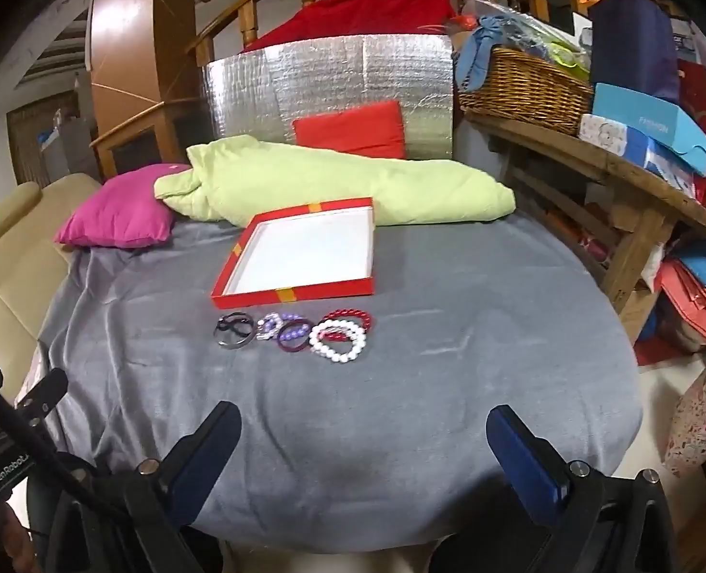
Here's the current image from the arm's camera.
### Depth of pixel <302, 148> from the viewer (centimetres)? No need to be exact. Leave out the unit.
70

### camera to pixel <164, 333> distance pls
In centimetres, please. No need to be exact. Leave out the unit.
41

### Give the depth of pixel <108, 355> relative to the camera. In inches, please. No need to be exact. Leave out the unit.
15

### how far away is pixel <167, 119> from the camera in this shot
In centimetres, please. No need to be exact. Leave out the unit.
82

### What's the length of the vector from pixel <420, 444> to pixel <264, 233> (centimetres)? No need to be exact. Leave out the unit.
53

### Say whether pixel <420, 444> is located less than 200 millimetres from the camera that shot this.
no

